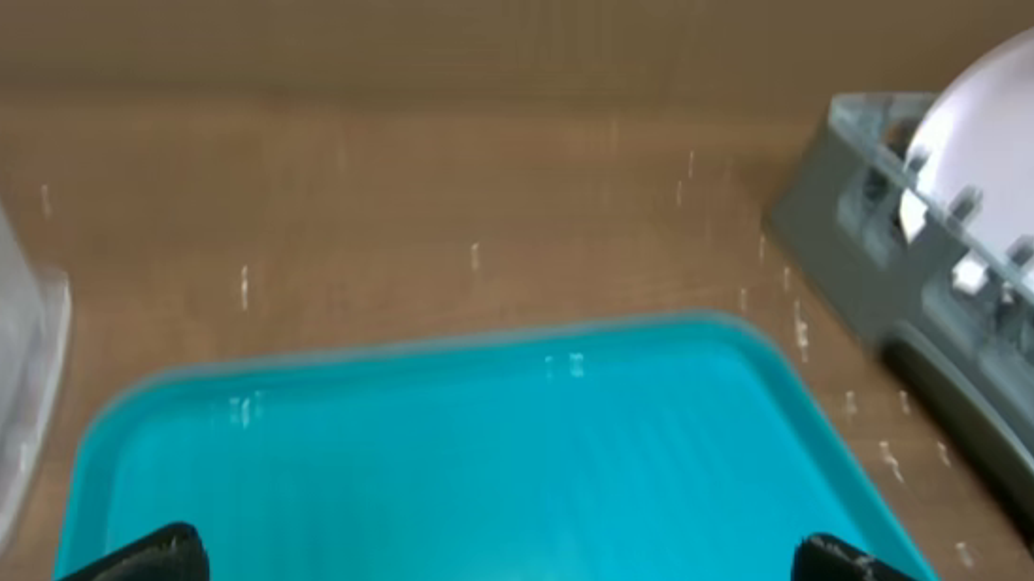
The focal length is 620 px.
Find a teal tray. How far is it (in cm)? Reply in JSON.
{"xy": [497, 506], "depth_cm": 32.1}
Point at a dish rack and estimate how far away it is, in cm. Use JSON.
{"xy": [987, 348], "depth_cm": 36.8}
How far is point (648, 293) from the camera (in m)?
0.456
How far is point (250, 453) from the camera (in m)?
0.323
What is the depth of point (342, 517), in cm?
30.6
